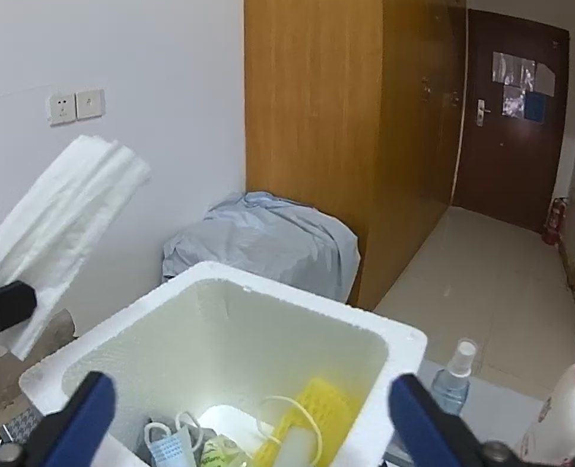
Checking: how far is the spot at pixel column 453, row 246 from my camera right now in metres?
Roughly 2.56 m
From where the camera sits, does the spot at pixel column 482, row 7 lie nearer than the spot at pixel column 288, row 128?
No
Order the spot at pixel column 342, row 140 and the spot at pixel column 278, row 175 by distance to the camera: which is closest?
The spot at pixel column 342, row 140
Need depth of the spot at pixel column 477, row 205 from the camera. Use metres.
Roughly 3.33 m
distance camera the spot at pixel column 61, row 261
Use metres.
Roughly 0.14 m
